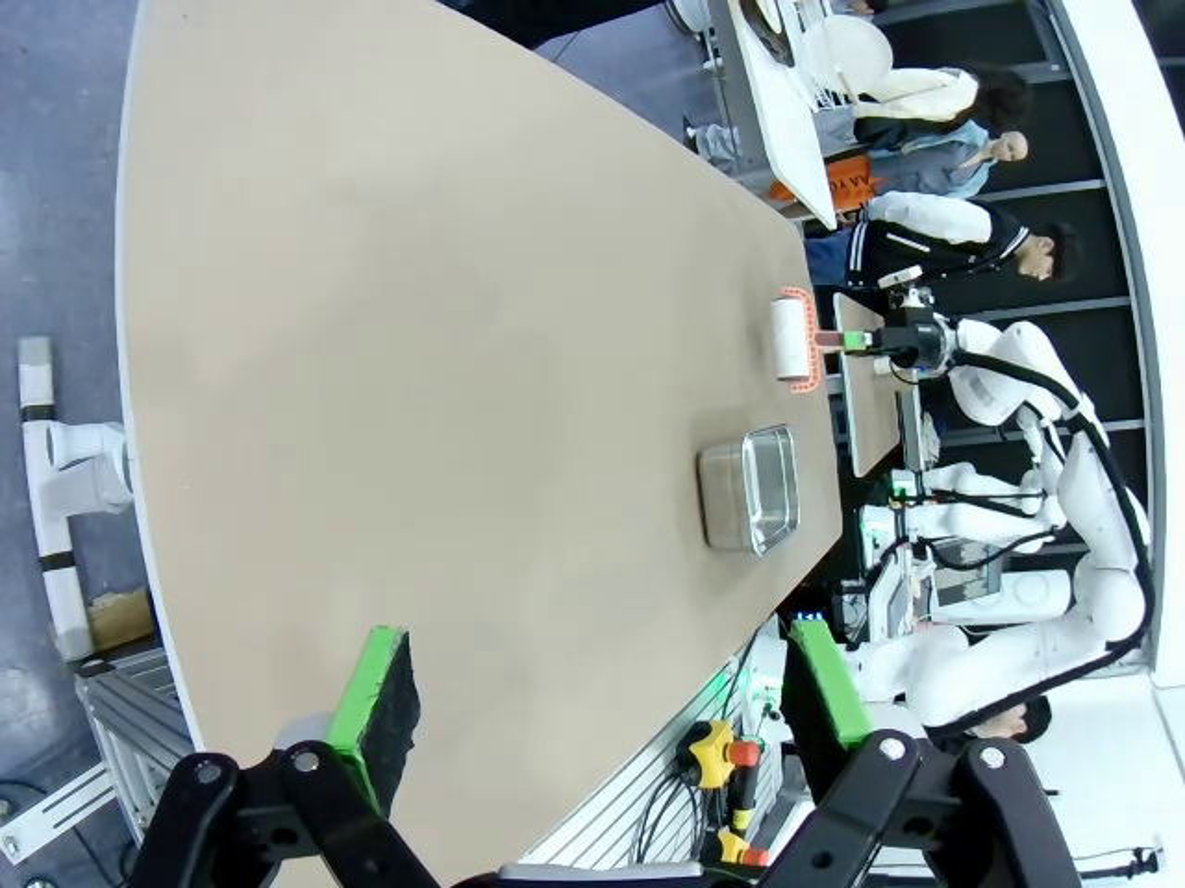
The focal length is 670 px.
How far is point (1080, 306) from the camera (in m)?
3.615
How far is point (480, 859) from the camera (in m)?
0.362
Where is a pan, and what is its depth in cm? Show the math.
Pixel: (750, 489)
Edge pixels: (742, 437), (755, 556)
Size in the image = sqrt((755 - 742)^2 + (556 - 437)^2) = 120 px
Actual size: about 11.8 cm
Depth = focal length * actual size / size in the image = 670 * 11.8 / 120 = 65.9 cm
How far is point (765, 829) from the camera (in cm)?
117.9
